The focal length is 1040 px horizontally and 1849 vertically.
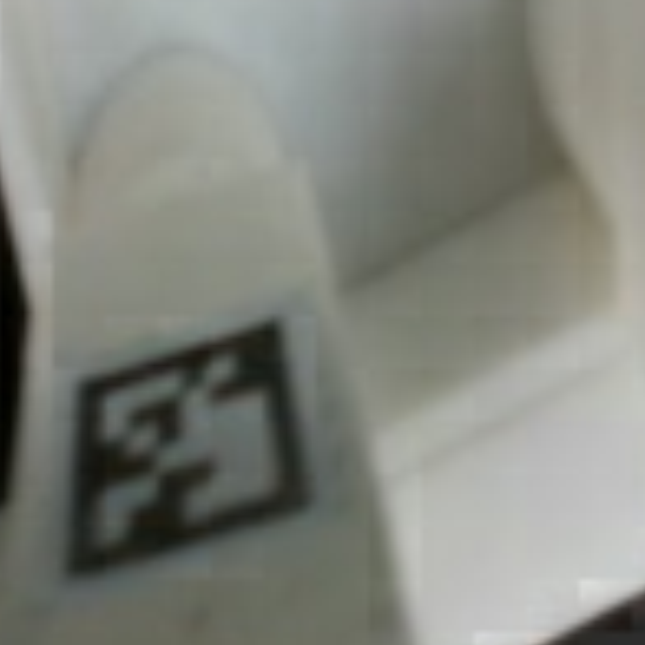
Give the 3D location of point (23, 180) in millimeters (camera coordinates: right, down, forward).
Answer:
(-34, -9, 117)

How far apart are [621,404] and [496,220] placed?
0.03 metres

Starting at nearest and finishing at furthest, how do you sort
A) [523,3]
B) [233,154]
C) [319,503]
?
1. [319,503]
2. [233,154]
3. [523,3]

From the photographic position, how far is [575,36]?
0.446 ft

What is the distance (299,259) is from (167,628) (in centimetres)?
3.4

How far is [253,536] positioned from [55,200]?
2.08 inches

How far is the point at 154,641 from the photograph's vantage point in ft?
0.26

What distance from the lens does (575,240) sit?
146mm

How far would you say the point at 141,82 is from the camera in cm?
14.1

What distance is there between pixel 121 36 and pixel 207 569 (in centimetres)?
7.1

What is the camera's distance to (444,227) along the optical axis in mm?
157

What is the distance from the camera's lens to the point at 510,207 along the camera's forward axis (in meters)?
0.16

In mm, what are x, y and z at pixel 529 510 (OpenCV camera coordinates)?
(27, 14, 140)

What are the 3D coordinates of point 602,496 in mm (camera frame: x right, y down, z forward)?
(36, 13, 141)

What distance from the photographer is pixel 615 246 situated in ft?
0.44

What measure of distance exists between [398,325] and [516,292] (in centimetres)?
1.6

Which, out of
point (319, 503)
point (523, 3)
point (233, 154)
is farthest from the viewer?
point (523, 3)

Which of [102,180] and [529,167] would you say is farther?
[529,167]

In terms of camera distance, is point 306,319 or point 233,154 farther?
point 233,154

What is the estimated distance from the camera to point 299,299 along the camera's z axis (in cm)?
10.2

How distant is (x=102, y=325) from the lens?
0.348ft

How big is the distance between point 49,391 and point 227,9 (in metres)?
0.05

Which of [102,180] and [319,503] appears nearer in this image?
[319,503]
